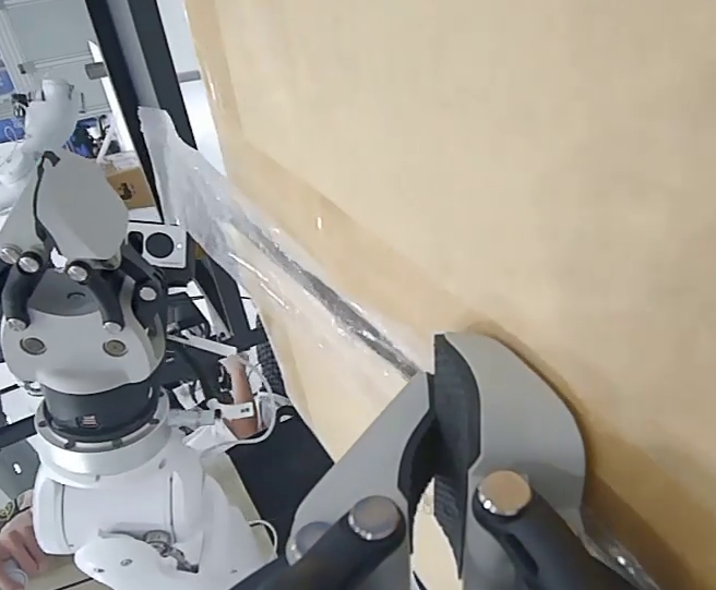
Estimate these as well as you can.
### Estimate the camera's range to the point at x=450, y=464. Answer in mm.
Estimated at 103 mm.

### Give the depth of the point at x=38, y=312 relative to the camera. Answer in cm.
That's 28.9 cm.

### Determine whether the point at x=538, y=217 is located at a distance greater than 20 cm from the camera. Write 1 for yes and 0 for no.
0

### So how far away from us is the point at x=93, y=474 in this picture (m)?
0.337 m, roughly.

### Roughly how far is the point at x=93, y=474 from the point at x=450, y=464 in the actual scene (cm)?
30.2 cm or so.

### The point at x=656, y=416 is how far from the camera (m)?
Close to 0.080 m.

